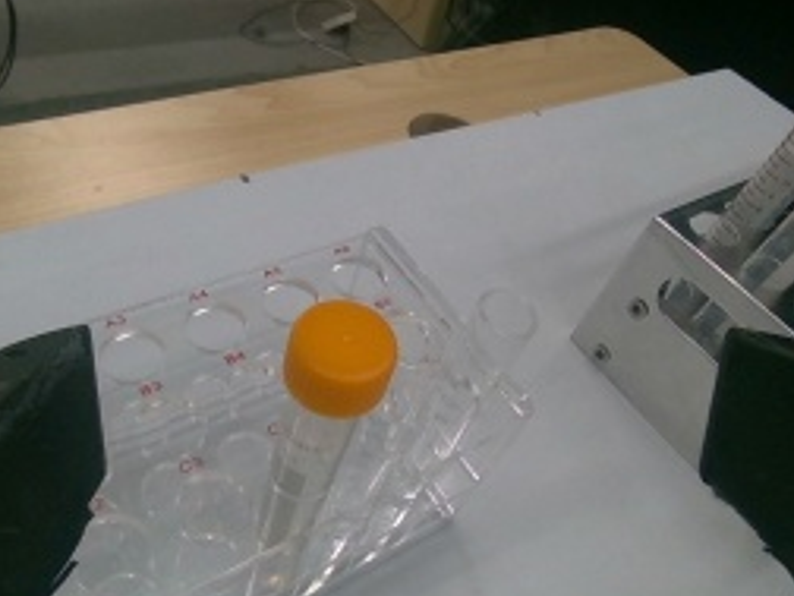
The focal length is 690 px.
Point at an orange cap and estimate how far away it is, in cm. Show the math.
Location: (341, 338)
Edge pixels: (329, 415), (352, 301)
Size in pixels = sqrt((352 - 329)**2 + (415 - 301)**2) = 116 px
Actual size ~ 2.2 cm
Depth = focal length * actual size / size in pixels = 690 * 2.2 / 116 = 13.1 cm
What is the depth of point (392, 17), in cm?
198.0
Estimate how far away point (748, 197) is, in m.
0.255
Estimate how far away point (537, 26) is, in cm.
137.3
